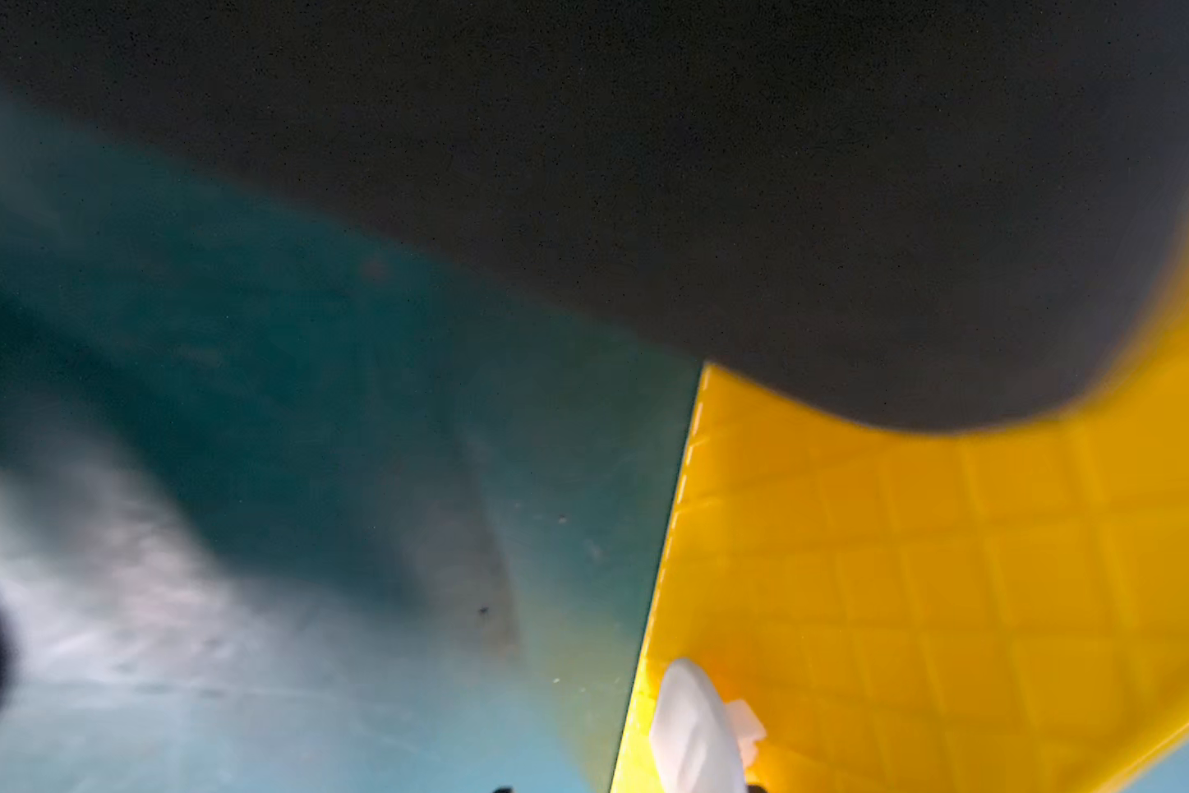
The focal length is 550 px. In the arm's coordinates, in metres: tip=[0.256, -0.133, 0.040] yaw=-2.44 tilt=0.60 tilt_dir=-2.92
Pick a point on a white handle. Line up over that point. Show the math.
White handle: pixel (697, 784)
Going straight down, the gripper lands at: (554, 648)
Error right in the picture ≈ 0.010 m
Error up in the picture ≈ -0.001 m
Picture right, in the arm's axes = (cos(yaw), sin(yaw)) = (cos(-2.44), sin(-2.44)) = (-0.764, -0.645)
Picture up, in the arm's axes = (-sin(yaw), cos(yaw)) = (0.645, -0.764)
Move = error right × picture right + error up × picture up = 0.010 × (-0.764, -0.645) + (-0.001) × (0.645, -0.764) = (-0.008, -0.006) m
New position = tip + move = (0.256, -0.133) + (-0.008, -0.006) = (0.248, -0.139) m
Distance to move = √((-0.008)² + (-0.006)²) = 0.010 m
Lined up before the move (within 0.02 m)? 0.010 < 0.02, so yes
